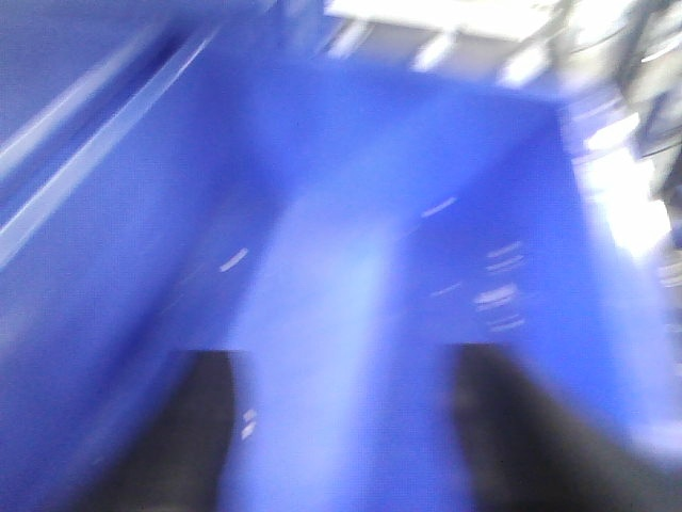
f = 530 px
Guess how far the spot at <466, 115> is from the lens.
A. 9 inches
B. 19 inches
B
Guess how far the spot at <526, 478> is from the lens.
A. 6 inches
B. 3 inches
B
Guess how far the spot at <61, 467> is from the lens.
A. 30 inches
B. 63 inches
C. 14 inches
C
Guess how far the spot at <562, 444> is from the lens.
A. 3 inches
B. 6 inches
A
